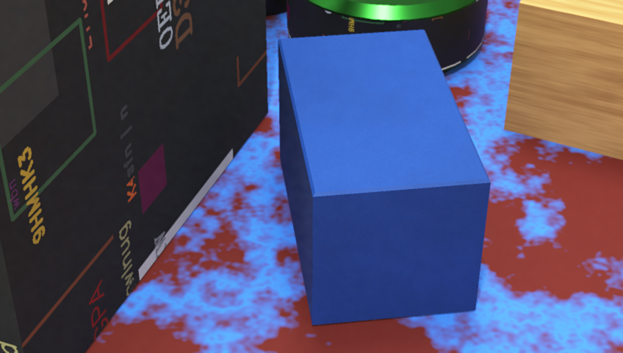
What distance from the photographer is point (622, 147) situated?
421 mm

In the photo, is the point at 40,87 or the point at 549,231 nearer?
the point at 40,87

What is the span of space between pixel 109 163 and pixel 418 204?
3.54 inches

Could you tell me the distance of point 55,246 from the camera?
31.1 cm

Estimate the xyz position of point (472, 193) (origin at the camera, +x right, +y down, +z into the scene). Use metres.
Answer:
(0.046, 0.005, 0.329)

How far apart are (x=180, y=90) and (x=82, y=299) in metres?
0.075

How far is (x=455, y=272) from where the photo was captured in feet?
1.138

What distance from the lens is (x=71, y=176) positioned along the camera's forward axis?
31.1 centimetres

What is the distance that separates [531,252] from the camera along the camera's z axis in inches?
15.01

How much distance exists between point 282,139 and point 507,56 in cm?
12.7

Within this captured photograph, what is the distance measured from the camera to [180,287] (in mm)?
367

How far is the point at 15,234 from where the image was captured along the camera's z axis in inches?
11.42

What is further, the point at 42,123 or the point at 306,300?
the point at 306,300

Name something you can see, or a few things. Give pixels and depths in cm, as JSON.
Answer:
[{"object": "box", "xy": [379, 178], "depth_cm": 32.8}]

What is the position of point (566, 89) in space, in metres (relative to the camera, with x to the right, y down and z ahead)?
(0.093, -0.032, 0.418)

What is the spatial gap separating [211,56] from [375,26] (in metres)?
0.089

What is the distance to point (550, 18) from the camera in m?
0.405

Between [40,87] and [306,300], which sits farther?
[306,300]
